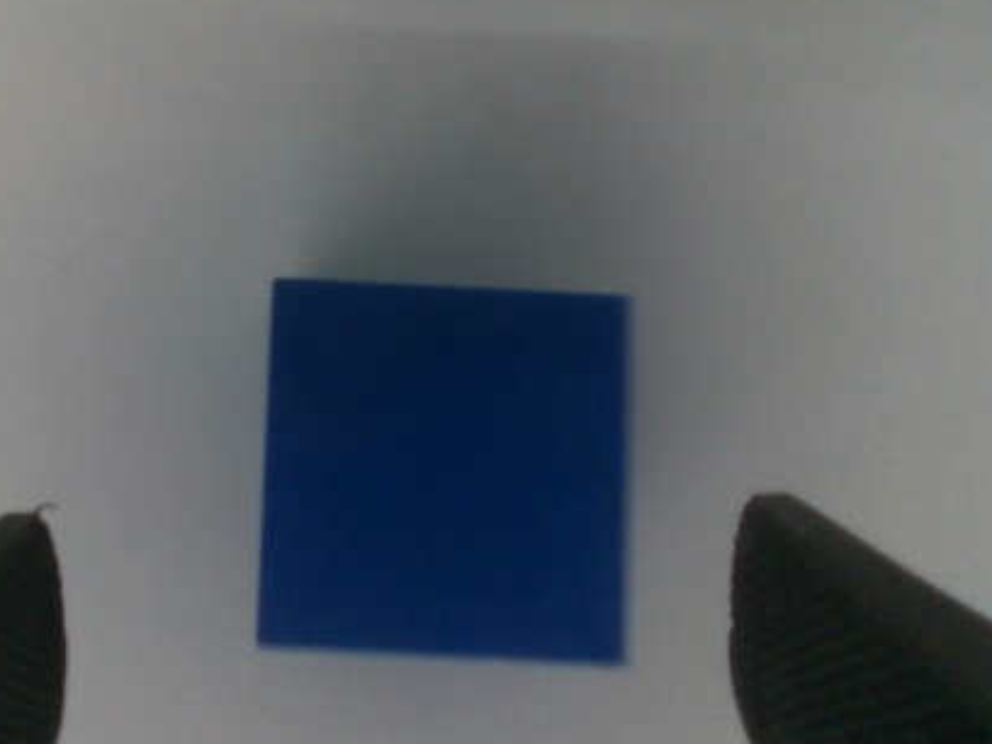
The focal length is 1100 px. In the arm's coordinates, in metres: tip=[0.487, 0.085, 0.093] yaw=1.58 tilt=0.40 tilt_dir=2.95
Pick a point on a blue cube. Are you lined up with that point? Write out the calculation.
Blue cube: at (446, 412)
Where the gripper would land: (363, 530)
Gap right in the picture ≈ 0.012 m
Gap up in the picture ≈ 0.017 m
Picture right, in the arm's axes = (cos(yaw), sin(yaw)) = (cos(1.58), sin(1.58)) = (-0.009, 1.000)
Picture up, in the arm's axes = (-sin(yaw), cos(yaw)) = (-1.000, -0.009)
Move = gap right × picture right + gap up × picture up = 0.012 × (-0.009, 1.000) + 0.017 × (-1.000, -0.009) = (-0.017, 0.012) m
New position = tip + move = (0.487, 0.085) + (-0.017, 0.012) = (0.470, 0.097) m
Distance to move = √((-0.017)² + 0.012²) = 0.021 m
Lined up (within 0.02 m)? 0.021 ≥ 0.02, so no
